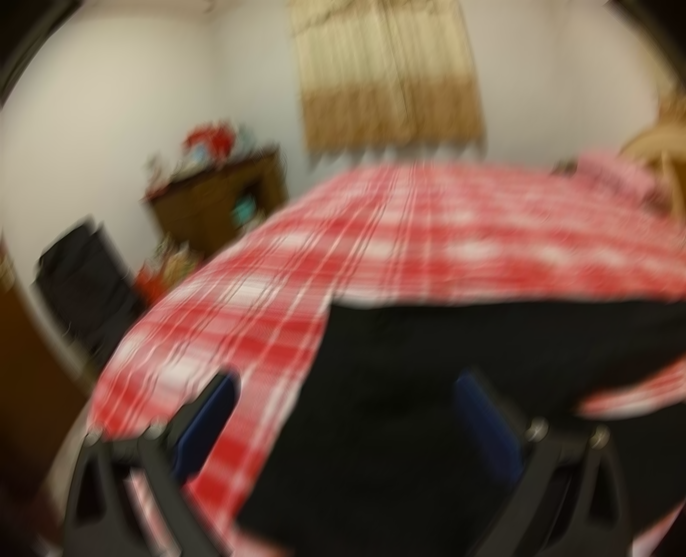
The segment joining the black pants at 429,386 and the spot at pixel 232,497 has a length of 182mm.
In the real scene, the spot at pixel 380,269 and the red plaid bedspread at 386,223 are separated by 192mm, point to point.
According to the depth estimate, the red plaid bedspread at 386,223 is 537mm from the camera.
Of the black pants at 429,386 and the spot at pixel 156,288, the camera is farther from the spot at pixel 156,288.
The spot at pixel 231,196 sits 1765mm from the camera.
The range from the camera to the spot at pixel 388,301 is 323mm.
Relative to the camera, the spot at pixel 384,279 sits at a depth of 363mm.
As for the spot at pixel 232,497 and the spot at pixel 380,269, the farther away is the spot at pixel 380,269.
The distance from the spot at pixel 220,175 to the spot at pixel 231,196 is 248mm.
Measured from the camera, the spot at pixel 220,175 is 1528mm away.
